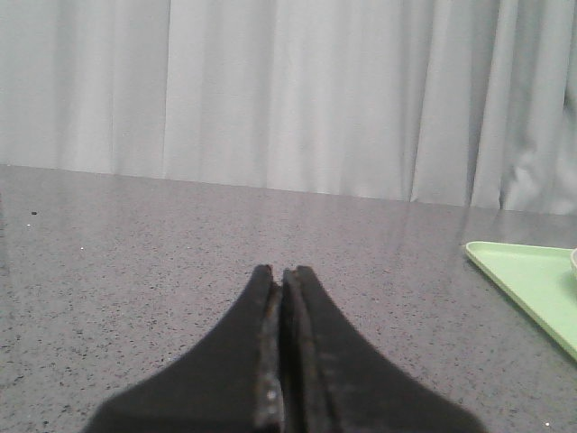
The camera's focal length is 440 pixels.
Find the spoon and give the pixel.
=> I can't answer that: there isn't a spoon in the photo.
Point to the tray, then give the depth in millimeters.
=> <532, 280>, 475 mm
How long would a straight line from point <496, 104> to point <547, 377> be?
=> The Euclidean distance from point <496, 104> to point <547, 377> measures 554 mm.
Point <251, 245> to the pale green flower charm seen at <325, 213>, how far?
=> I can't spot any pale green flower charm.
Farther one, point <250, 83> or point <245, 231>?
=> Measured from the camera, the farther of point <250, 83> and point <245, 231> is point <250, 83>.
